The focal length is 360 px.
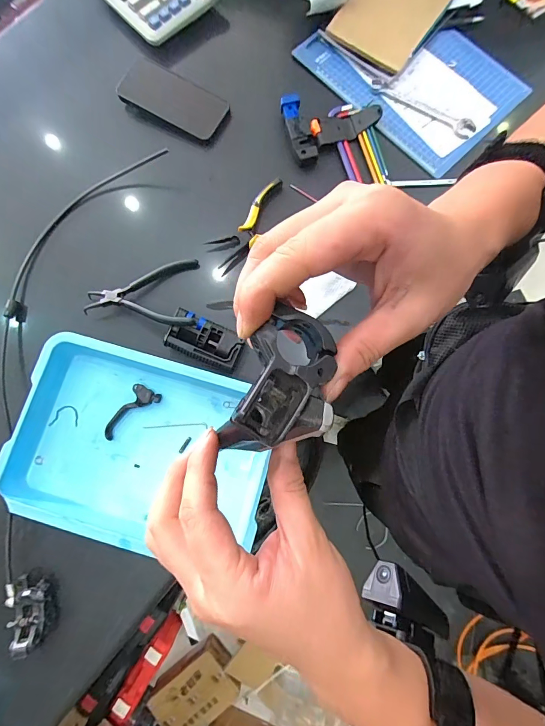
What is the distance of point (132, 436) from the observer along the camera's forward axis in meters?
0.473

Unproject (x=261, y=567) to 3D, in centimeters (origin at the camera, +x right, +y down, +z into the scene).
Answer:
(-0.5, 9.9, 17.3)

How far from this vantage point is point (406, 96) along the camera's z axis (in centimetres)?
56.4

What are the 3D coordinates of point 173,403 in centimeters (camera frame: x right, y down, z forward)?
(-13.3, 5.4, 47.9)

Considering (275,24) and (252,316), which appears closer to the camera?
(252,316)

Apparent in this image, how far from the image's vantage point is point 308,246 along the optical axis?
0.148m

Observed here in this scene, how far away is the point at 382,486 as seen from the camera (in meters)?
0.476

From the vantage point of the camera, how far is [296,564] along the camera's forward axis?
182 mm

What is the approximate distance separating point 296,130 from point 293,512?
0.548 meters

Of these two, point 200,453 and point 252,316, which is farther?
point 200,453

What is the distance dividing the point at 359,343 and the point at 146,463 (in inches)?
15.27

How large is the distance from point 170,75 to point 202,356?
0.435m

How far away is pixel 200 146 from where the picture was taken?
21.53 inches

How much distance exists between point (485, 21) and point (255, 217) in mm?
519

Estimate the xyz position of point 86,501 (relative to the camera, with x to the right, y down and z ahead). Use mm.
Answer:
(-237, 177, 455)

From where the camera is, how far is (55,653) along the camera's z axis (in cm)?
47.8

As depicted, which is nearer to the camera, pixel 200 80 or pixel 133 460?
pixel 133 460

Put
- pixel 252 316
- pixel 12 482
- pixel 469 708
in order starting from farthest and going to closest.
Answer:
pixel 12 482 → pixel 469 708 → pixel 252 316

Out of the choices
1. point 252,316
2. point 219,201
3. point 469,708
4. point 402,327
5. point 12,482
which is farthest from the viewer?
point 219,201

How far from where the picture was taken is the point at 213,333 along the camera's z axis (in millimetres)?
474

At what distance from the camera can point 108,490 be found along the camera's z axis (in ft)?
1.505

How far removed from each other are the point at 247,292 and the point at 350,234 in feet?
0.160

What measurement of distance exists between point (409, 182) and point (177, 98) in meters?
0.372
